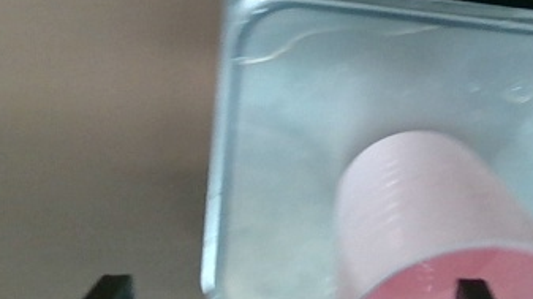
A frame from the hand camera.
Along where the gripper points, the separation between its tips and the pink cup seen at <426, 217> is 1.7cm.
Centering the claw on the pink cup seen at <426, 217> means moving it 3.7cm right and 1.6cm up.
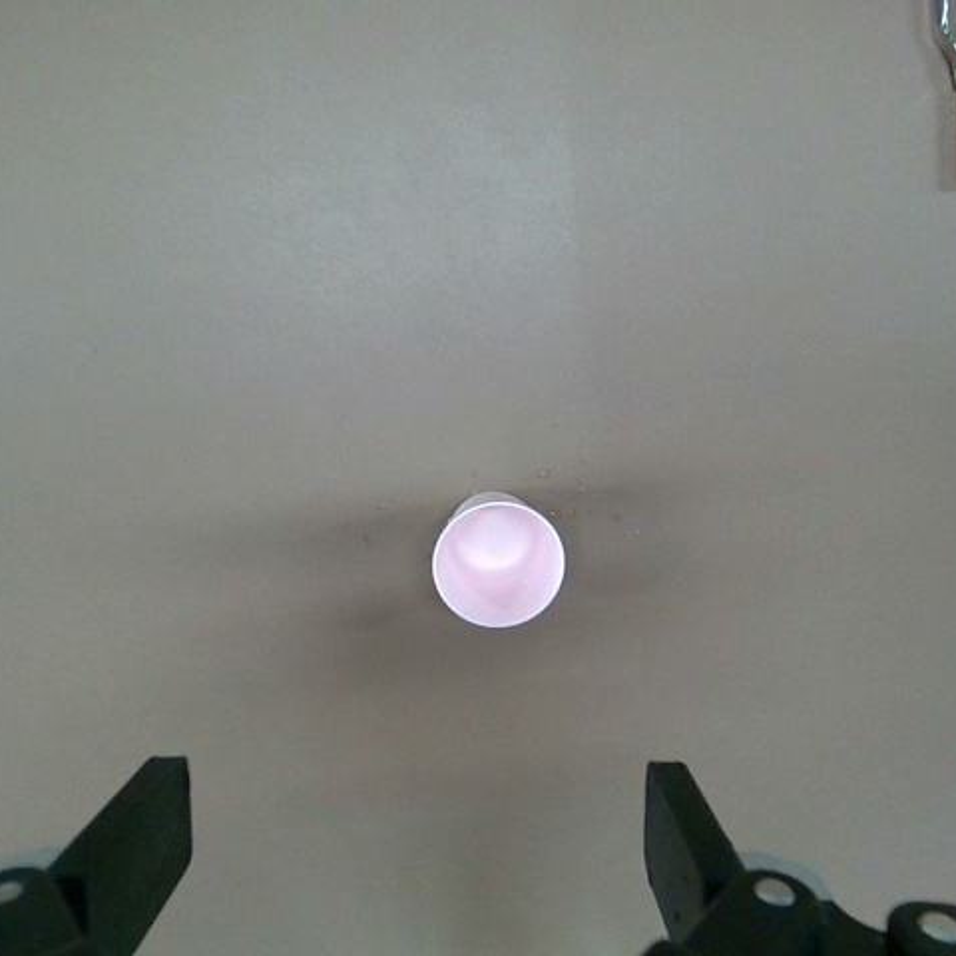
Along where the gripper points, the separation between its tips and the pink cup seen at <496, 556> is 36.5cm.
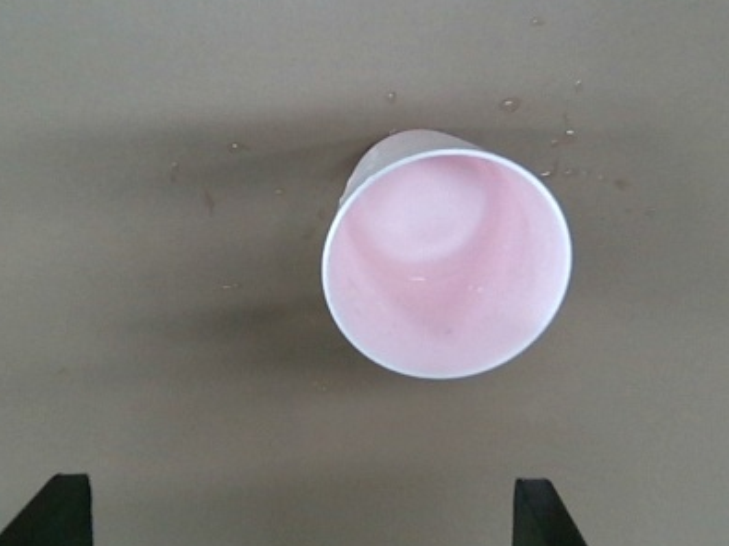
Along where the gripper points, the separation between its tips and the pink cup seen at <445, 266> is 13.5cm.
